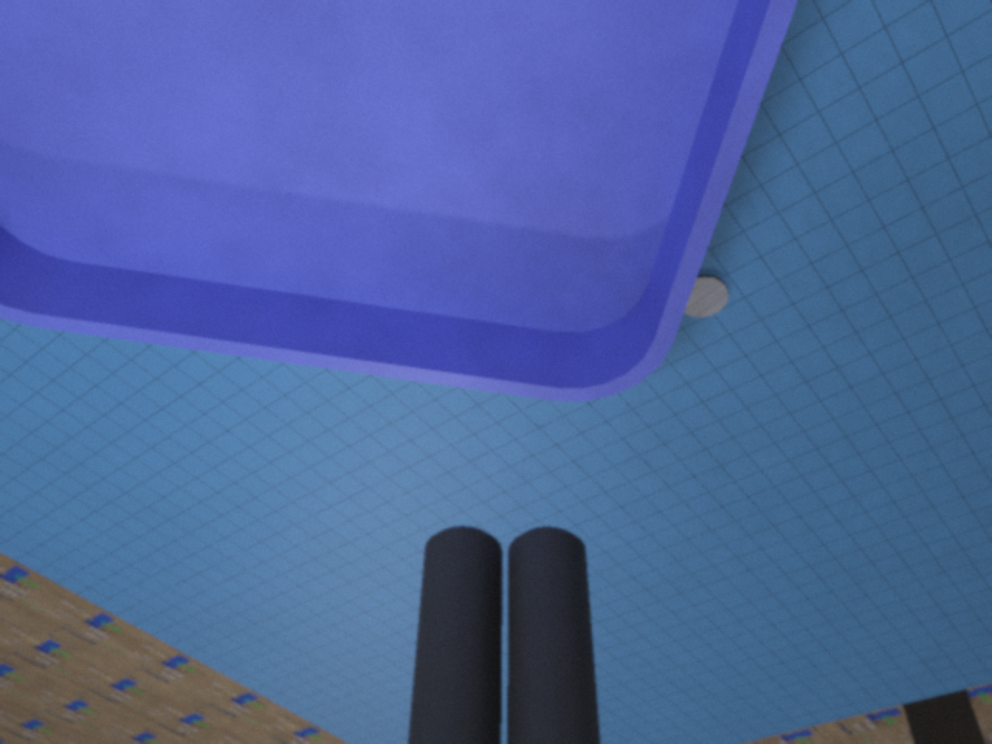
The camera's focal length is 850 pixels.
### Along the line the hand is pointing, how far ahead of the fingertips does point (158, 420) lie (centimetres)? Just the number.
18.2

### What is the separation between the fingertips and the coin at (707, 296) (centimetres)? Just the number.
20.3

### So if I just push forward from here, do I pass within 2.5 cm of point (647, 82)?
No.

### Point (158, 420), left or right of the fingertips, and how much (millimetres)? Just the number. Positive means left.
150

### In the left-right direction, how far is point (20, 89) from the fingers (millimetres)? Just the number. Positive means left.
151

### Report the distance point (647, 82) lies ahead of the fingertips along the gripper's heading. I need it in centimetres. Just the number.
17.2

